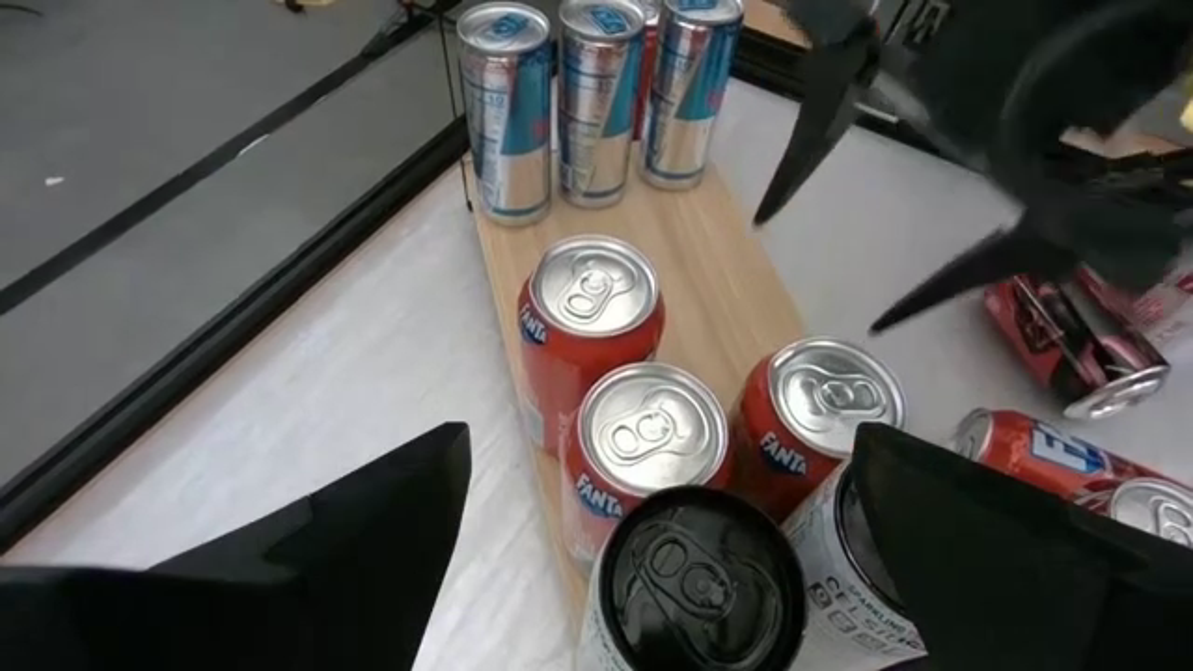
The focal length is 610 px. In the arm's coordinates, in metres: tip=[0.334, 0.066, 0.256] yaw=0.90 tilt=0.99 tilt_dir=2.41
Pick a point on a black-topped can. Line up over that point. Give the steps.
Black-topped can: pixel (694, 567)
Spot straight below the gripper: (619, 552)
Gap right in the image ≈ 0.019 m
Gap up in the image ≈ -0.003 m
Image right, in the arm's axes = (cos(yaw), sin(yaw)) = (cos(0.90), sin(0.90)) = (0.622, 0.783)
Image up, in the arm's axes = (-sin(yaw), cos(yaw)) = (-0.783, 0.622)
Move = gap right · image right + gap up · image up = 0.019 · (0.622, 0.783) + (-0.003) · (-0.783, 0.622) = (0.014, 0.013) m
New position = tip + move = (0.334, 0.066) + (0.014, 0.013) = (0.348, 0.079) m
Length of the move = √(0.014² + 0.013²) = 0.019 m
Lined up before the move (within 0.02 m)? 0.019 < 0.02, so yes
